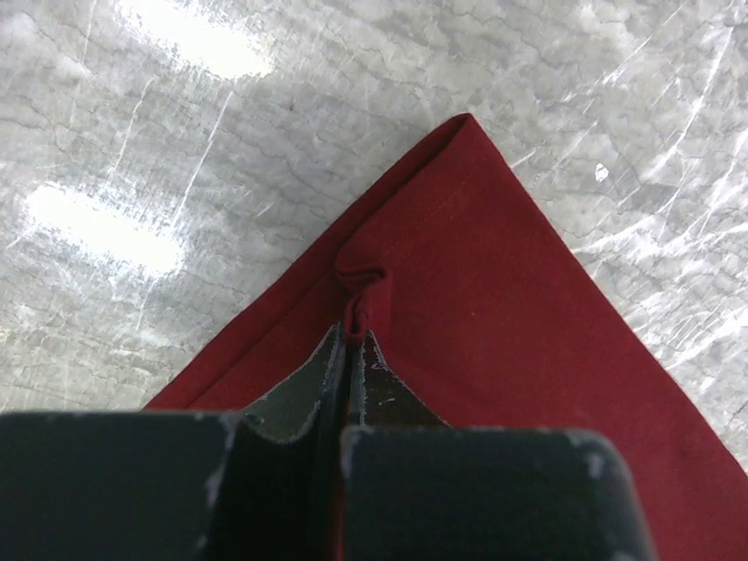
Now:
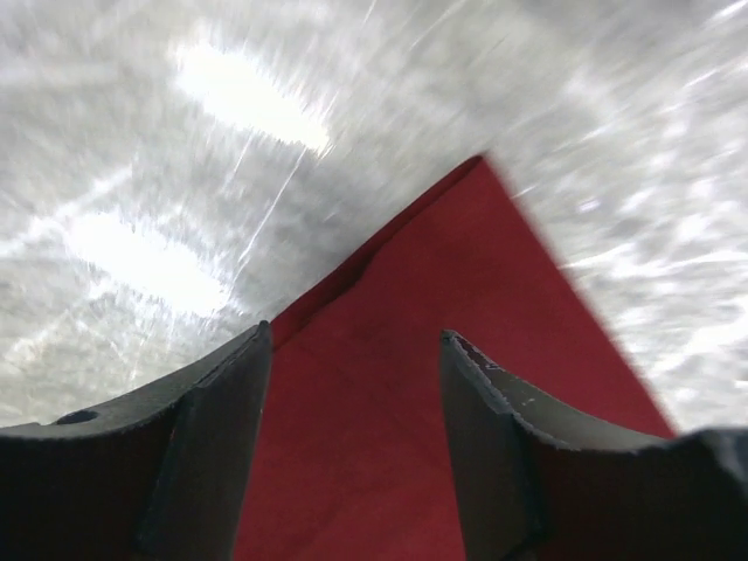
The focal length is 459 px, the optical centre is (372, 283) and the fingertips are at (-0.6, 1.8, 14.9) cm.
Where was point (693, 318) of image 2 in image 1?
[719, 299]
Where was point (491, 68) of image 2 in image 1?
out of view
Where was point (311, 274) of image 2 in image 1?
[248, 286]
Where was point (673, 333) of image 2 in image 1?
[695, 318]
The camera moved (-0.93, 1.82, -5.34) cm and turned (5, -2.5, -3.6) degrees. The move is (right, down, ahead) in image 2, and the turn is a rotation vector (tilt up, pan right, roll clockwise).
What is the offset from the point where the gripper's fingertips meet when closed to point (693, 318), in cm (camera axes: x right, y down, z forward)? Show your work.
Match in image 1: (719, 299)
Lens distortion: small
Without the rotation = (719, 299) rotated by (-5, 2.5, 3.6) degrees = (752, 364)
Disparity in x = 752 − 693 = 59 px
Pixels from centre = 752 − 372 = 380 px
Depth = (focal length × move right − pixels from centre × move ahead) ÷ disparity = (459 × (-0.93) − 380 × (-5.34)) ÷ 59 = (-426.87 − (-2029.2)) ÷ 59 = 1602.33 ÷ 59 = 27.2 cm
Right of the camera ≈ 19.3 cm
Down from the camera ≈ 2.1 cm
From the fingertips = (right, down, depth) − fingertips = (19.3, 2.1, 27.2) − (-0.6, 1.8, 14.9) = (19.9, 0.3, 12.3) cm
Between the fingers? no
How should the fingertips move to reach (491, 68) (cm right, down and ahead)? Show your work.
Match in image 1: out of view, so can't triangulate
Depth by eye ≈ 21.7 cm
Right of the camera ≈ 5.7 cm
Down from the camera ≈ -10.3 cm
From the fingertips = (right, down, depth) − fingertips = (5.7, -10.3, 21.7) − (-0.6, 1.8, 14.9) = (6.3, -12.1, 6.8) cm
Between the fingers? no
